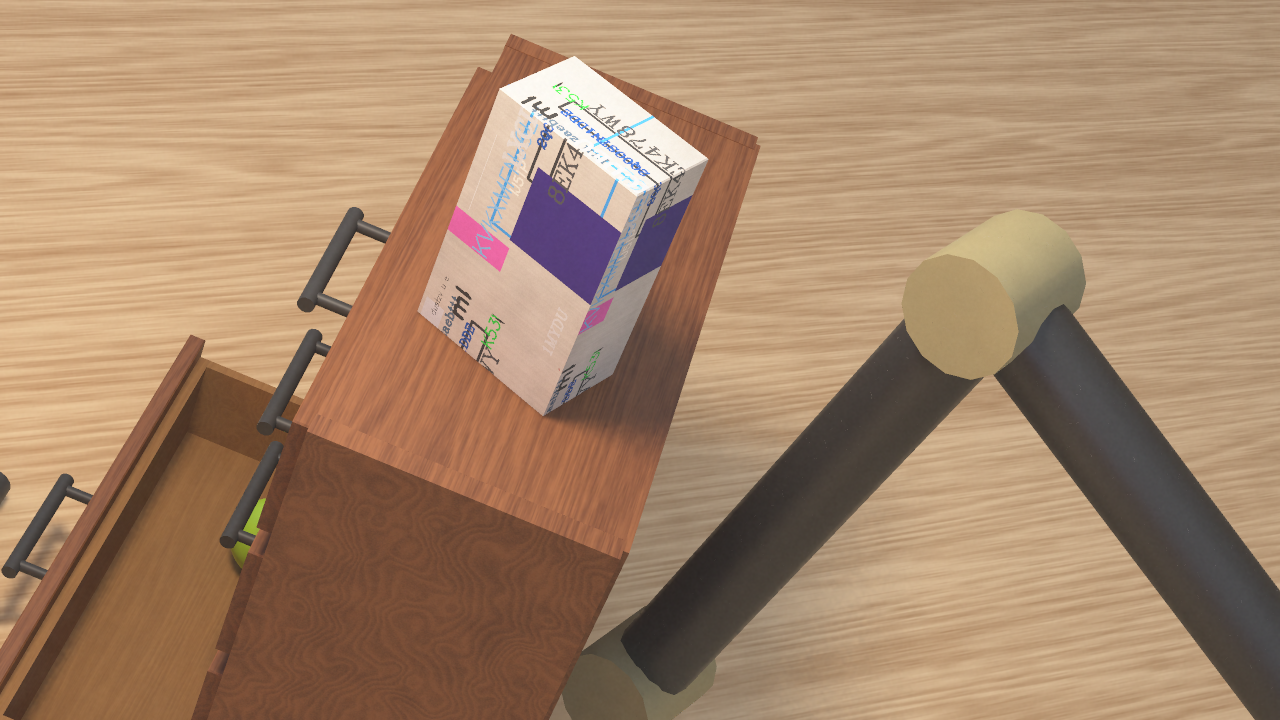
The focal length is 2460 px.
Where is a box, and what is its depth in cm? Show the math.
Pixel: (559, 232)
Edge pixels: (492, 373), (618, 91)
Span in the image = √((618 - 492)² + (373 - 91)²) = 309 px
True span ≈ 17.6 cm
Distance from the camera = focal length × true span / span in the image = 2460 × 17.6 / 309 = 140.1 cm
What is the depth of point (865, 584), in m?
2.035
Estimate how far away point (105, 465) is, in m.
1.849
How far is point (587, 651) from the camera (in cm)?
162.5
